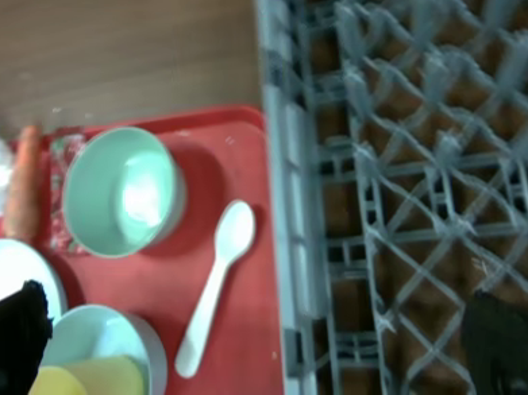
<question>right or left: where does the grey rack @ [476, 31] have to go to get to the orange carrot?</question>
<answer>Left.</answer>
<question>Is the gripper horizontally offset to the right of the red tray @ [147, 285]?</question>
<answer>Yes.</answer>
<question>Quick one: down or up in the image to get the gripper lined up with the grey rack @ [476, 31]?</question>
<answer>Up.</answer>
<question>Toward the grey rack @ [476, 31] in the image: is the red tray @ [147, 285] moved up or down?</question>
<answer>Up.</answer>
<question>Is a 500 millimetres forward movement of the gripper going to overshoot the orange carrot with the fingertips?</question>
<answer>Yes.</answer>
